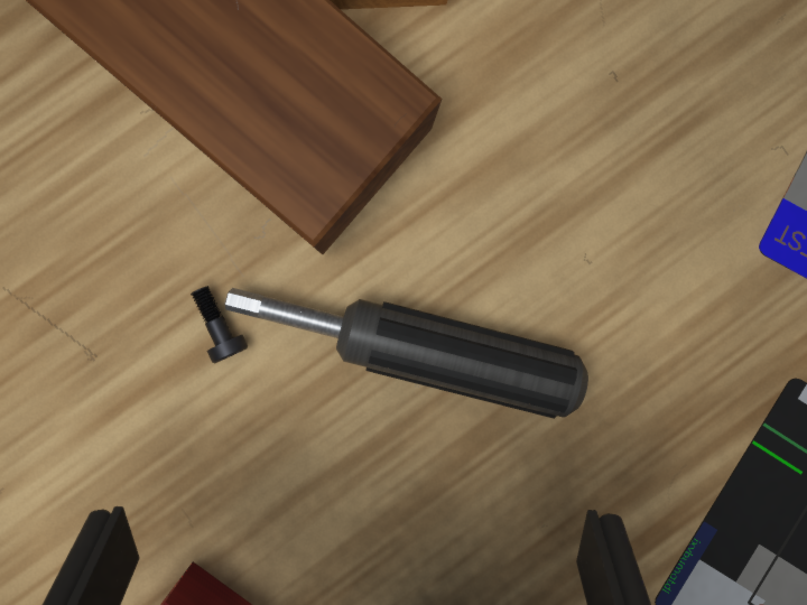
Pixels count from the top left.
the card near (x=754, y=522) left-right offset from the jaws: right: 12.1 centimetres
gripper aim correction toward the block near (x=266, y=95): left: 2.6 centimetres, up: 6.6 centimetres
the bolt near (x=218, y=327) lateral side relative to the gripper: left
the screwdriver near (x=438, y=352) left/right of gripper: right
